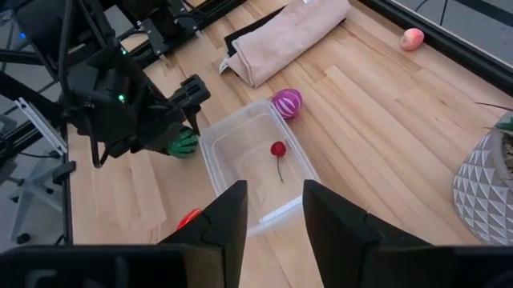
**Question:** Does a leftward translation of the gripper move it away from the tupperware tub at column 237, row 140? Answer yes or no.
**Answer:** no

**Question:** Hey, how would you shift the tupperware tub at column 237, row 140 so it ends up where the purple-pink ball at column 287, row 99 is? Use the camera's left/right, up/down and forward/back. (Unit: cm) No need to be exact.
**Answer:** 8 right / 7 up / 0 back

